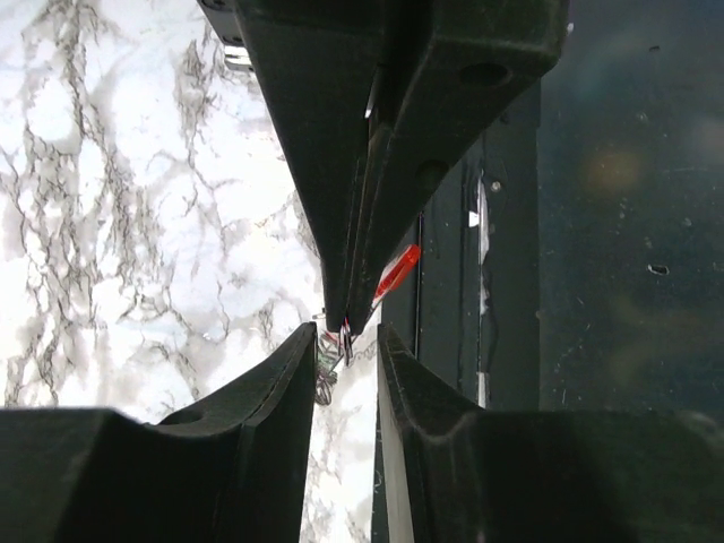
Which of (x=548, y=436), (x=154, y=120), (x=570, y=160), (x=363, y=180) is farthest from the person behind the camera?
(x=570, y=160)

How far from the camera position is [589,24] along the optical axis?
19.65 inches

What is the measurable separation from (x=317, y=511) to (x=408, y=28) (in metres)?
0.429

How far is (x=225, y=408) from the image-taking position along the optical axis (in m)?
0.078

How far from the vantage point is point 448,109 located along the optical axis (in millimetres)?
82

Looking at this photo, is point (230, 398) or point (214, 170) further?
point (214, 170)

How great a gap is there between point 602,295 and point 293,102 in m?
0.465

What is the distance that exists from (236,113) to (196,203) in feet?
0.331

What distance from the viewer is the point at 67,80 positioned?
1.424ft

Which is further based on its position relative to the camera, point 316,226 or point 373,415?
point 373,415

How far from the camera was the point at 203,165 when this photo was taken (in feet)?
1.436

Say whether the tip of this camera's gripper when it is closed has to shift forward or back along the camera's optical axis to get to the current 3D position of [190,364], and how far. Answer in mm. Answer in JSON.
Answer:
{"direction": "forward", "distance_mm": 265}

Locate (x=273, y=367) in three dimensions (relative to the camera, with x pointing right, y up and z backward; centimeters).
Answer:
(-2.2, -2.1, -10.4)

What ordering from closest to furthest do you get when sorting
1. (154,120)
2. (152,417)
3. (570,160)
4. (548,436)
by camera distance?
(548,436), (152,417), (154,120), (570,160)

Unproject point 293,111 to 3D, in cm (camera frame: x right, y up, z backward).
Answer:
(-1.4, 3.2, -8.4)

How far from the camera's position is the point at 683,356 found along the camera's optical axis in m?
0.463

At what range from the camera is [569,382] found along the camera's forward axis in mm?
448

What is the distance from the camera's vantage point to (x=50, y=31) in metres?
0.438

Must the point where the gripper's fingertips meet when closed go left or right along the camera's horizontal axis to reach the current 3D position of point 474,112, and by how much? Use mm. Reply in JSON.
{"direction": "right", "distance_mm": 27}

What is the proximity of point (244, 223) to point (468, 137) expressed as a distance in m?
0.372

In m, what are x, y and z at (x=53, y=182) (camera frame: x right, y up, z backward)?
(-0.299, 0.091, -0.421)

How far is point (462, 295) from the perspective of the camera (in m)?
0.448

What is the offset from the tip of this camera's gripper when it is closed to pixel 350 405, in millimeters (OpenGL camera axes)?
(-8, -105, -276)

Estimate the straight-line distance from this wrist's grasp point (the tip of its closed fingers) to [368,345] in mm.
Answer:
288

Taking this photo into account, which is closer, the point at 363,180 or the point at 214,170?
the point at 363,180

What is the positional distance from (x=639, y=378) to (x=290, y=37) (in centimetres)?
51.0

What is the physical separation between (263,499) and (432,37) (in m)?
0.075
